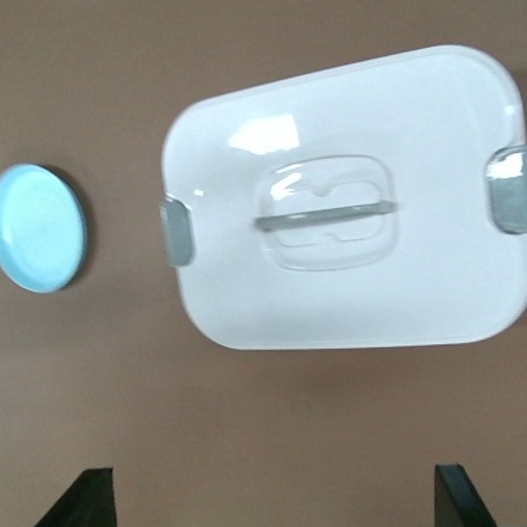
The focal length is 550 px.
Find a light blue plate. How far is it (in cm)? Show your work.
Location: (34, 212)
Endpoints: (36, 165), (36, 291)
Span in the image = 291 − 165 = 126 px
True span ≈ 18.8 cm
Depth = focal length × true span / span in the image = 550 × 18.8 / 126 = 82.1 cm
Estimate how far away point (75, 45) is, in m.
0.738
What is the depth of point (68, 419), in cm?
85.7
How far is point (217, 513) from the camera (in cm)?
77.3
